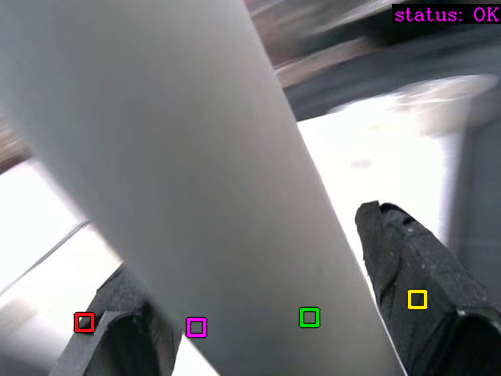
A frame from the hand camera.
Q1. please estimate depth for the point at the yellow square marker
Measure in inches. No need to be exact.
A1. 3 inches

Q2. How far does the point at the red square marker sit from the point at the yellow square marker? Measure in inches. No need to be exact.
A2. 3 inches

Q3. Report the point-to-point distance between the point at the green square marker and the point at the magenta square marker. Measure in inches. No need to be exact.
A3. 1 inch

